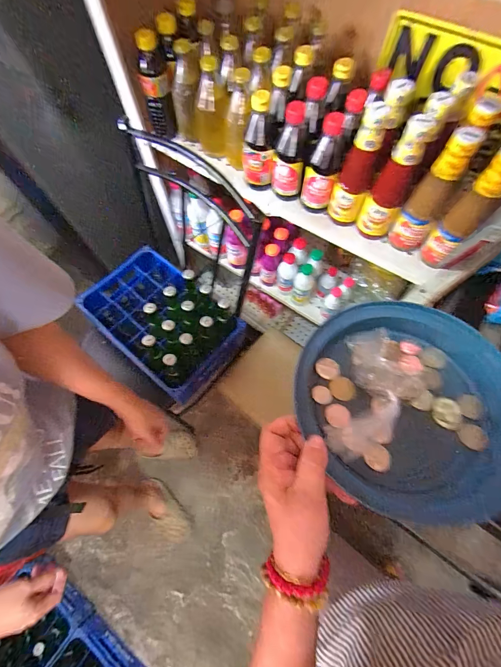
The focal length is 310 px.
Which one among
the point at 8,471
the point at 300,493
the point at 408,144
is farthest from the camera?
the point at 408,144

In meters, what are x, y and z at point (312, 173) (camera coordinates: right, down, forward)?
(0.107, -0.281, 0.548)

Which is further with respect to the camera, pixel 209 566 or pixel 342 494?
pixel 209 566

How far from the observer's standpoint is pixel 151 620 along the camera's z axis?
41.62 inches

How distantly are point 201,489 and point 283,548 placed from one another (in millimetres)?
1059

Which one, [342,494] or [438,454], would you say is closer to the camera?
[342,494]

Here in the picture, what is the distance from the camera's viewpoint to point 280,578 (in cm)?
25.2

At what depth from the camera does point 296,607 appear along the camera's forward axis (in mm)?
250

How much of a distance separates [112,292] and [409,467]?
83.3 cm

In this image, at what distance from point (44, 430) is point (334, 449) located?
0.436 metres

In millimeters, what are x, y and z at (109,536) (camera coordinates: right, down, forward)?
(-530, 754, 1133)

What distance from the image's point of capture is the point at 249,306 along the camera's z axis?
1.314 m

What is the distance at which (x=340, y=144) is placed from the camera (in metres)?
0.541

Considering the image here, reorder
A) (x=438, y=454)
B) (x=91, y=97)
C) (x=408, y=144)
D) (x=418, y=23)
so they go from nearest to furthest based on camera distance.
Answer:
(x=438, y=454) → (x=408, y=144) → (x=418, y=23) → (x=91, y=97)

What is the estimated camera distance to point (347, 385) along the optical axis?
0.340m

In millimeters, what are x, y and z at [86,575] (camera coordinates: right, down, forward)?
(-594, 868, 1092)

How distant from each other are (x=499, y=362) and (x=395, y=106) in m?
0.401

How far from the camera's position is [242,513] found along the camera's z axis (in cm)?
115.3

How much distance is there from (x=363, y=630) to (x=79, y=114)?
1056 mm

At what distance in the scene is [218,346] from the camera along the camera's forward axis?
2.626ft

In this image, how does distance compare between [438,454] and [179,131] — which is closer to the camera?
[438,454]

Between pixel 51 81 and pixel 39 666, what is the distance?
1.559m

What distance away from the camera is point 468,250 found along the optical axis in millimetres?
431
